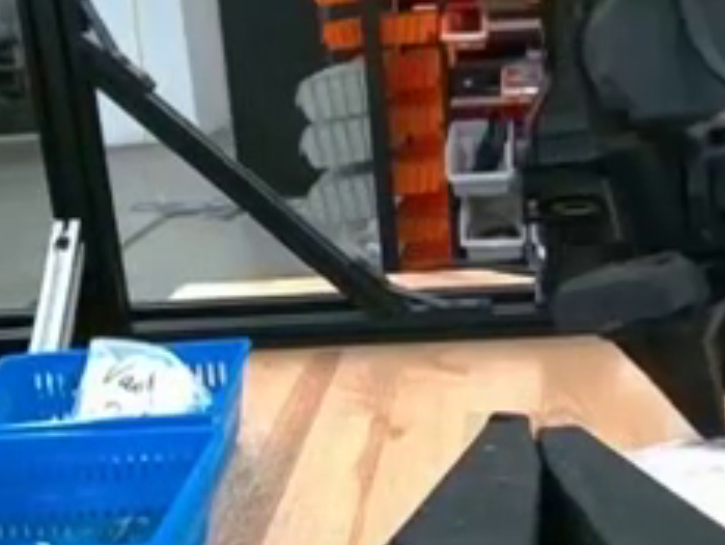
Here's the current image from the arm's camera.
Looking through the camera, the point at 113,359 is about 23 in away.
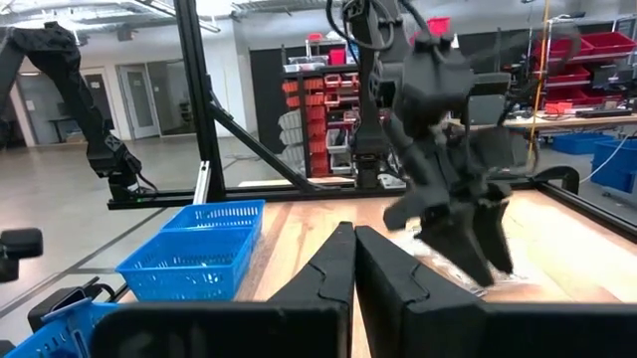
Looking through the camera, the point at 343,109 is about 97 in away.
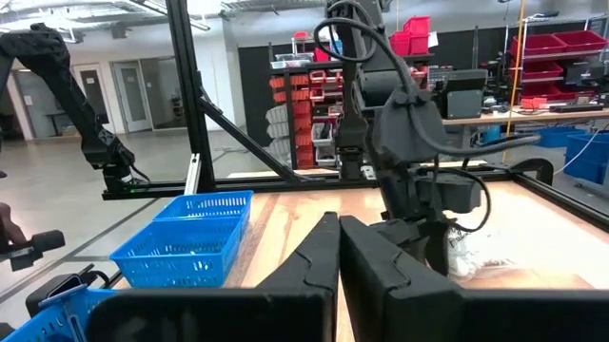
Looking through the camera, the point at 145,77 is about 189 in away.
